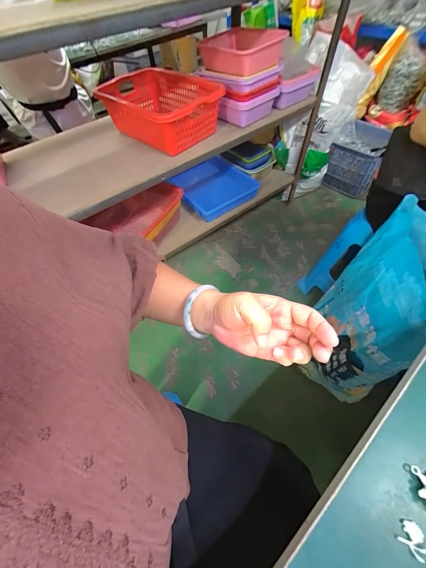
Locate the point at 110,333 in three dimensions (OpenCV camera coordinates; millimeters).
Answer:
(-82, 39, 183)

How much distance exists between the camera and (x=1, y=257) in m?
0.14

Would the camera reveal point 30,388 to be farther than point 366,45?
No

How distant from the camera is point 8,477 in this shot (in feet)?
0.38

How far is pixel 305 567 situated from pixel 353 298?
1.741ft

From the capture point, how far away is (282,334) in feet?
0.81

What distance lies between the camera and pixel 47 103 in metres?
1.02

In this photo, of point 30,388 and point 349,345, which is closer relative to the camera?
point 30,388

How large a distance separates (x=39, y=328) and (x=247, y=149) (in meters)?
1.47

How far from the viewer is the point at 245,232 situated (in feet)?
4.64

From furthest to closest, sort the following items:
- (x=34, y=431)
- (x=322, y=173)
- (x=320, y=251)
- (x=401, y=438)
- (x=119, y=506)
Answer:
(x=322, y=173), (x=320, y=251), (x=401, y=438), (x=119, y=506), (x=34, y=431)

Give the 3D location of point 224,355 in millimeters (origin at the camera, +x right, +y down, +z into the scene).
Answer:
(49, 316, 1005)

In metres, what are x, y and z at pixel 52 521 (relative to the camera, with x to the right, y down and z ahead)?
(-0.085, 0.126, 0.121)

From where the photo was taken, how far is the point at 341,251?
0.89 m

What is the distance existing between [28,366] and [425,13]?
284.2cm

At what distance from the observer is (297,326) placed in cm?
24.7

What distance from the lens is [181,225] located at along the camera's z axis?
1153 millimetres

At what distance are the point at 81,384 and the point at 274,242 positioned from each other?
1.33 metres

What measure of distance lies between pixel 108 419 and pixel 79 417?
23 mm

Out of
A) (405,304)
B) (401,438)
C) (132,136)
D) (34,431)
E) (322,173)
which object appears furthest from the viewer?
(322,173)

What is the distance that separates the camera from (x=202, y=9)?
1.847 ft

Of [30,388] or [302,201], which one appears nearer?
[30,388]

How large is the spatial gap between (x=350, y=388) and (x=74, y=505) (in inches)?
28.87
